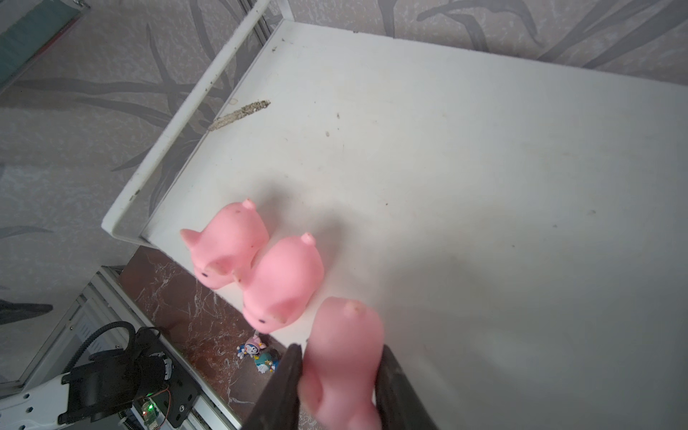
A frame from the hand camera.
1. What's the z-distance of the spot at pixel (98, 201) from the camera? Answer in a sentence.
The camera is 55.7 cm from the spot at pixel (98, 201).
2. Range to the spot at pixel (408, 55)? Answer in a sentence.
It's 16.4 cm away.
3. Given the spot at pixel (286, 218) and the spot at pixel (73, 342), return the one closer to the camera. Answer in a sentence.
The spot at pixel (286, 218) is in front.
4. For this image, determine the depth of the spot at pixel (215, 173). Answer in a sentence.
It's roughly 17.1 cm from the lens.
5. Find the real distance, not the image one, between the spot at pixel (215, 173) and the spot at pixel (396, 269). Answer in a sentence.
They're about 13.6 cm apart.
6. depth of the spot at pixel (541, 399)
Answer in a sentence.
I'd estimate 9.5 cm.
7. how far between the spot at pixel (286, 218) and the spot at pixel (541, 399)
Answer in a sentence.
That's roughly 13.8 cm.
